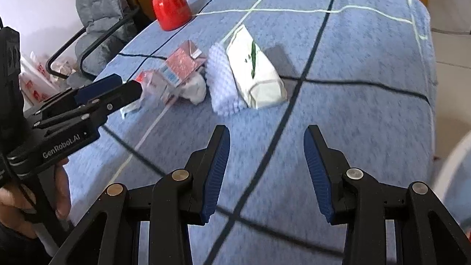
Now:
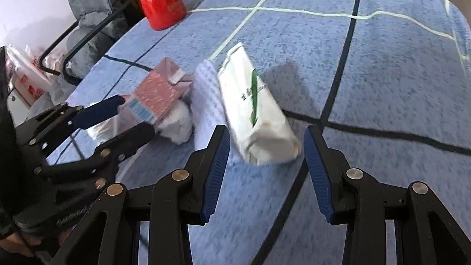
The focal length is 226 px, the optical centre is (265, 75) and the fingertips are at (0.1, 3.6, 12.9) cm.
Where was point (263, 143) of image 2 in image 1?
[260, 87]
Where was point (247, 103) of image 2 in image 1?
[248, 64]
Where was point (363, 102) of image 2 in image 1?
[331, 65]
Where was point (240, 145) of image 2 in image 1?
[244, 92]
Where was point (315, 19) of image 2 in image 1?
[298, 14]
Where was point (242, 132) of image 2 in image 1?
[245, 83]
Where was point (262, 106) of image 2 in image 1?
[259, 65]
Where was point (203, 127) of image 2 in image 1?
[215, 88]
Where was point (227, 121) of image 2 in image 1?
[234, 79]
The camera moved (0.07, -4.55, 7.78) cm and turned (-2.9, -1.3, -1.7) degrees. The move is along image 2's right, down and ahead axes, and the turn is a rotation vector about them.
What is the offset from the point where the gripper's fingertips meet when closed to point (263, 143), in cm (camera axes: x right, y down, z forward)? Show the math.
In image 1: (260, 87)
Lens distortion: small
Without the rotation = (260, 87) rotated by (2.9, 1.3, 1.7) degrees = (265, 75)
Disparity in y = 75 - 143 = -68 px
Pixels from centre = 75 - 75 = 0 px
Depth = (focal length * move down - pixels from centre * move ahead) / disparity = (226 * (-4.55) - 0 * 7.78) / (-68) = (-1028.3 - 0) / (-68) = -1028.3 / (-68) = 15.1 cm
Right of the camera = (x - centre x) * depth / focal length = (263 - 265) * 15.1 / 226 = -0.1 cm
Down from the camera = (y - centre y) * depth / focal length = (143 - 75) * 15.1 / 226 = 4.5 cm
Offset = (right, down, depth) - fingertips = (-0.1, 4.5, 15.1) - (0.1, 3.6, 12.9) = (-0.2, 0.9, 2.2) cm
Between the fingers? no
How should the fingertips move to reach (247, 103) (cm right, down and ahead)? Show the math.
In image 1: (248, 64)
Lens distortion: small
Without the rotation = (248, 64) rotated by (2.9, 1.3, 1.7) degrees = (254, 52)
Disparity in y = 52 - 103 = -51 px
Pixels from centre = 52 - 75 = -23 px
Depth = (focal length * move down - pixels from centre * move ahead) / disparity = (226 * (-4.55) - (-23) * 7.78) / (-51) = (-1028.3 - (-178.94)) / (-51) = -849.36 / (-51) = 16.7 cm
Right of the camera = (x - centre x) * depth / focal length = (247 - 265) * 16.7 / 226 = -1.3 cm
Down from the camera = (y - centre y) * depth / focal length = (103 - 75) * 16.7 / 226 = 2.1 cm
Offset = (right, down, depth) - fingertips = (-1.3, 2.1, 16.7) - (0.1, 3.6, 12.9) = (-1.4, -1.5, 3.8) cm
Between the fingers? no
